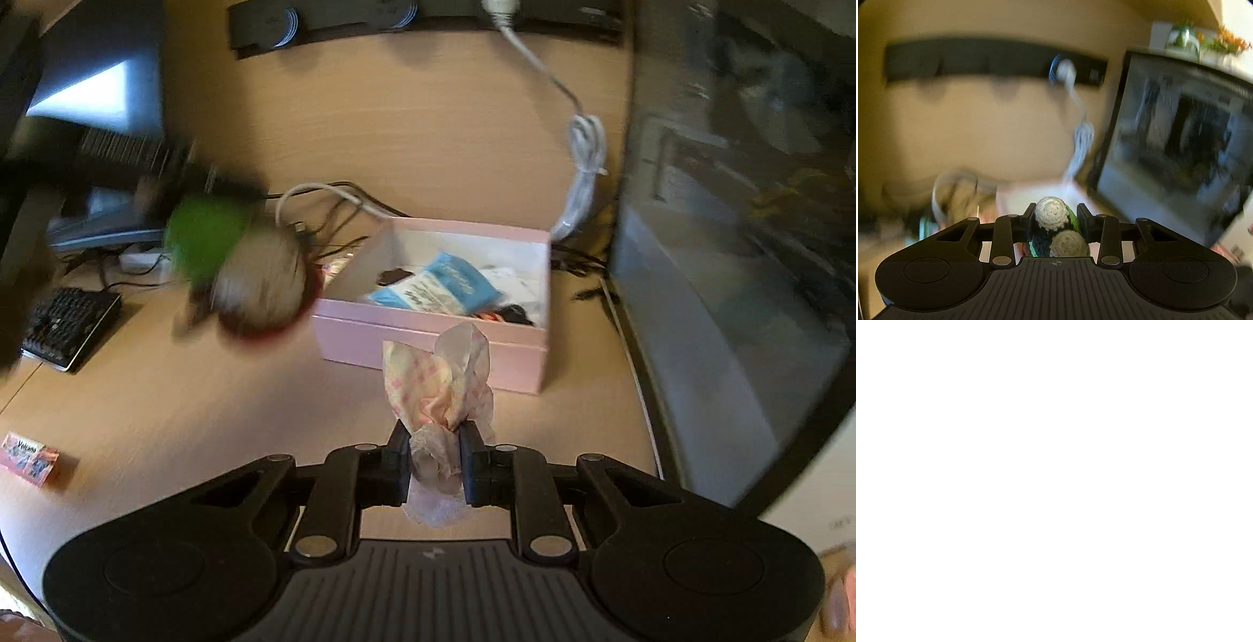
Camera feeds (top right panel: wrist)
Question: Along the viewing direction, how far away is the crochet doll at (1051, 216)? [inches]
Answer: 4.4

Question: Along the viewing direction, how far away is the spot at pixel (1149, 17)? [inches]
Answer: 15.7

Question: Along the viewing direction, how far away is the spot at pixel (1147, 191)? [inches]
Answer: 14.7

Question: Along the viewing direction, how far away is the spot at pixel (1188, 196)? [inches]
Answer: 11.4

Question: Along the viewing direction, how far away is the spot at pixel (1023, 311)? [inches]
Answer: 1.5

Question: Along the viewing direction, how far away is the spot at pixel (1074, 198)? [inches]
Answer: 18.2

